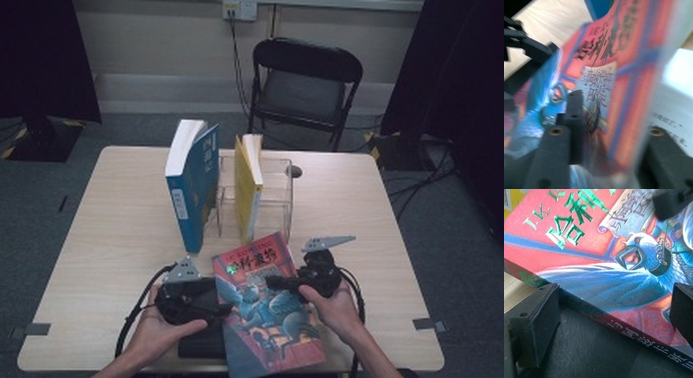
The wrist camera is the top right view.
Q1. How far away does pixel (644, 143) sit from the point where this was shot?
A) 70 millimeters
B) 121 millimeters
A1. A

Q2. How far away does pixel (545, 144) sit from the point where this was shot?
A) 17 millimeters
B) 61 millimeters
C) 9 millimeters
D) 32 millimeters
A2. B

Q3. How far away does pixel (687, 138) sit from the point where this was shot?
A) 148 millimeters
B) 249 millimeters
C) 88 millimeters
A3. A

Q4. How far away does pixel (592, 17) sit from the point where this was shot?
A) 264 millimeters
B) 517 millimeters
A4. A

